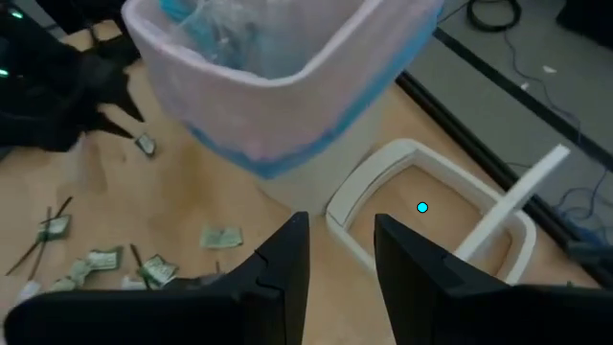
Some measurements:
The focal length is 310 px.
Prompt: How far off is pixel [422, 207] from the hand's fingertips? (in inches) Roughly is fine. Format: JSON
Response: {"result_in": 14}

